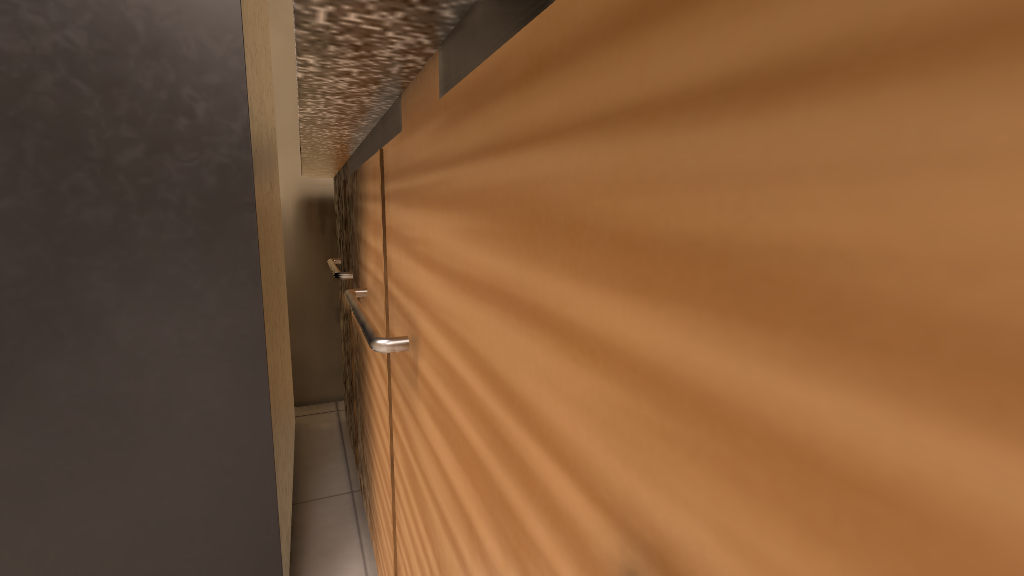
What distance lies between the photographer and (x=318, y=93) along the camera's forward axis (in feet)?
1.665

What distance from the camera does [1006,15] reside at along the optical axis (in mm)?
74

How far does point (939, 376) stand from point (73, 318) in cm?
93.3

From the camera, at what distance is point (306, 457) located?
150.2 cm

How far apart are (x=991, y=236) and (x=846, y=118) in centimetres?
3.4

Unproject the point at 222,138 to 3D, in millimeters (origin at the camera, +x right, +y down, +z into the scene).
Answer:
(-442, -228, 732)

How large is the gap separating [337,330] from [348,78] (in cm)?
160.5

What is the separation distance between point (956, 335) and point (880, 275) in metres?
0.016

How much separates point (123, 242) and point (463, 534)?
675mm

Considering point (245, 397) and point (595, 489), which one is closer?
point (595, 489)

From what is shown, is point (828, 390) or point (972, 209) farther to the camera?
point (828, 390)

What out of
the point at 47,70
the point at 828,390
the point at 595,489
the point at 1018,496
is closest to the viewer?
the point at 1018,496

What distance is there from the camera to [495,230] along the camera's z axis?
277mm

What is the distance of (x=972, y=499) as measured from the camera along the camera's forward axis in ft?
0.266

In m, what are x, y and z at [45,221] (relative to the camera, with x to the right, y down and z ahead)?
(-0.647, -0.092, 0.664)

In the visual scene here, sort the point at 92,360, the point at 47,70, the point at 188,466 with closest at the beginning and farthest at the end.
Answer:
the point at 47,70 < the point at 92,360 < the point at 188,466

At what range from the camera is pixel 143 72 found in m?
0.684

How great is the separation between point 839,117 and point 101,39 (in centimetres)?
90.1

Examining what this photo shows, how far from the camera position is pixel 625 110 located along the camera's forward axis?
161mm

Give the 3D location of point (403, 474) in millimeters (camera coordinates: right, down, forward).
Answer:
(-141, 243, 624)

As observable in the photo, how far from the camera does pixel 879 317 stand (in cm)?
9.3

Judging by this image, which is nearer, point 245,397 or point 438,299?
point 438,299

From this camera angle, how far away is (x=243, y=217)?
75.8cm
